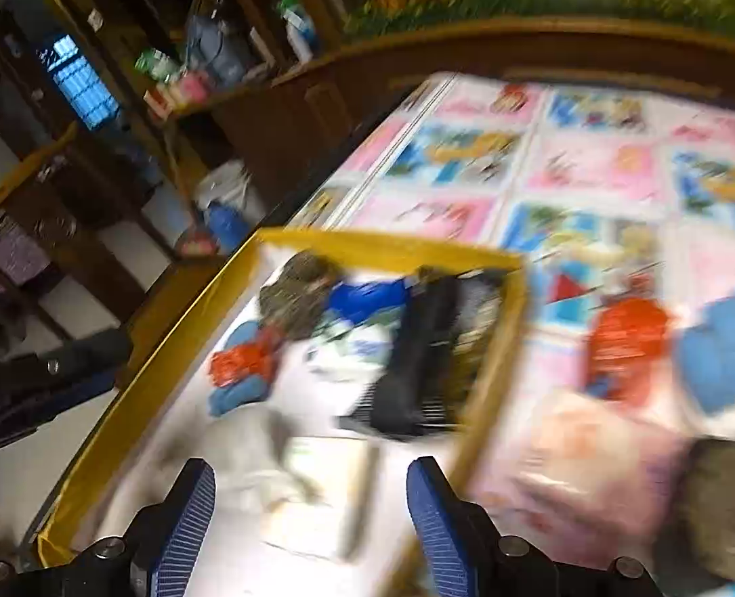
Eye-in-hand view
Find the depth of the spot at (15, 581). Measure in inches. Estimated at 1.8 in.
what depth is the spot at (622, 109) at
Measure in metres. It's roughly 0.419 m from the lens.
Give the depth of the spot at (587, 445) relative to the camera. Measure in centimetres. Roughly 17.2 cm.
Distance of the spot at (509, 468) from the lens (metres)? Roughly 0.199 m.
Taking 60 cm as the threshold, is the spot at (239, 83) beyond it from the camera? Yes.
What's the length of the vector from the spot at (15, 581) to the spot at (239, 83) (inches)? About 66.6 in apart.
